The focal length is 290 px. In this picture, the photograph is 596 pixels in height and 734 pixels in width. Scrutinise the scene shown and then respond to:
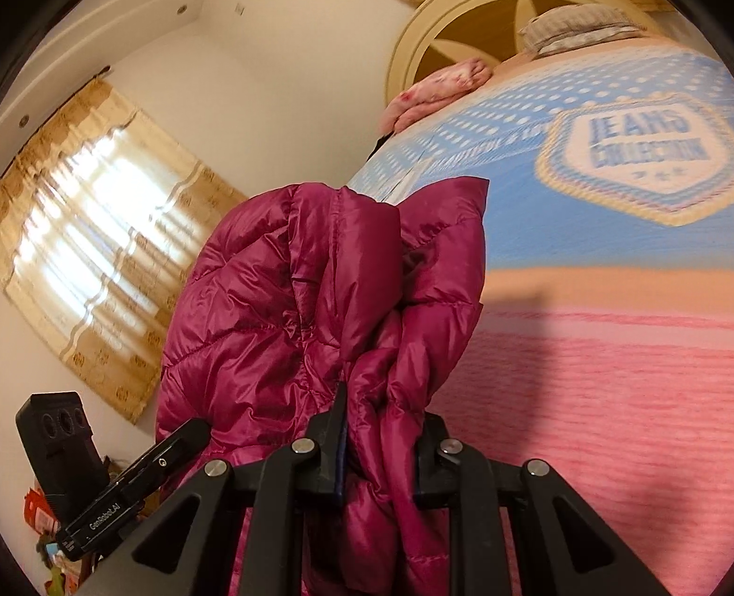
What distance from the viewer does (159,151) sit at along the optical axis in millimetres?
1224

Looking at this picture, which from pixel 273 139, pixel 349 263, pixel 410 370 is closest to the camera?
pixel 410 370

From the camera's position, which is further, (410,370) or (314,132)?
(314,132)

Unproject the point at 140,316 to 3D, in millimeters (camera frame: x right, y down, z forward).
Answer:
(-1211, 74, 1190)

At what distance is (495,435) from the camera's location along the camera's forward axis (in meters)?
0.152

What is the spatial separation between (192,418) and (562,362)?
234 mm

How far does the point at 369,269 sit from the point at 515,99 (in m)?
0.724

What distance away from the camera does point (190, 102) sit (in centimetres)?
136.1

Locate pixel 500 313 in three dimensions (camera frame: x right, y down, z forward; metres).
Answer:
(0.106, 0.011, 0.212)

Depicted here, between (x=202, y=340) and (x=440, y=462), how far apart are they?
0.142 m

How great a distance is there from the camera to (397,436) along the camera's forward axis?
8.5 cm

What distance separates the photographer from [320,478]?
6.8cm

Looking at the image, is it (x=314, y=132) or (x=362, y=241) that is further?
(x=314, y=132)

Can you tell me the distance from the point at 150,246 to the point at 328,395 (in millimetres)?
1630

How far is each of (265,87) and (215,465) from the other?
96.49 inches

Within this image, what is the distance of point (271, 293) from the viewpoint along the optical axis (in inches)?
5.88

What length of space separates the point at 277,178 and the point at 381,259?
1921 mm

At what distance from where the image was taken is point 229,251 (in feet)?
0.571

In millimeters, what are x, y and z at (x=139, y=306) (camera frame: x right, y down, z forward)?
(-1216, 24, 1189)

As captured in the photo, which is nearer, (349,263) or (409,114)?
(349,263)

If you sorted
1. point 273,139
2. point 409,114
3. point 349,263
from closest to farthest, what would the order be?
point 349,263, point 409,114, point 273,139

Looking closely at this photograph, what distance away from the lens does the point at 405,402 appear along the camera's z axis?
93mm

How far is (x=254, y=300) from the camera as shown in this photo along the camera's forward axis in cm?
14.9
